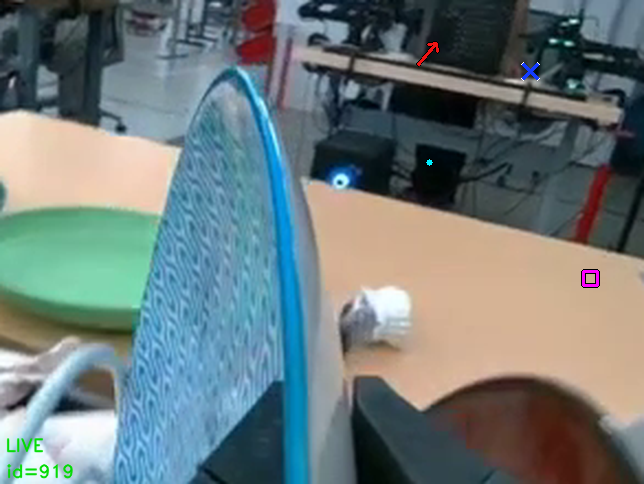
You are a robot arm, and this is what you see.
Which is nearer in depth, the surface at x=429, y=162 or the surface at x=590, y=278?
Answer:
The surface at x=590, y=278.
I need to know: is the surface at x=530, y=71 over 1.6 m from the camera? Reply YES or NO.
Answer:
YES.
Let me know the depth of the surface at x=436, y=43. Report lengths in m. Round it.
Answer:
About 3.4 m.
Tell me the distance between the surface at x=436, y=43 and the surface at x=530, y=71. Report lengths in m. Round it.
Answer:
About 0.5 m.
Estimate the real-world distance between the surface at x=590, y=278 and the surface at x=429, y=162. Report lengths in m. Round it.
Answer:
About 2.5 m.
